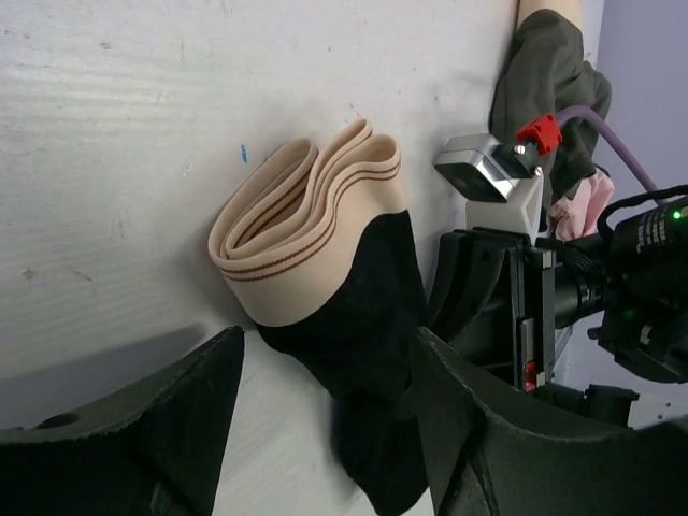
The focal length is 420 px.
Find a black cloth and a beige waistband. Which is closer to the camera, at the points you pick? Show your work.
Black cloth: at (548, 77), depth ≈ 33.8 cm
Beige waistband: at (285, 235), depth ≈ 14.2 cm
Compare the depths: 14.2 < 33.8
Closer: beige waistband
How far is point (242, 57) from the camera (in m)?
0.149
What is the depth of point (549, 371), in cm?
26.4
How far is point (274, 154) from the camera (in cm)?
16.4
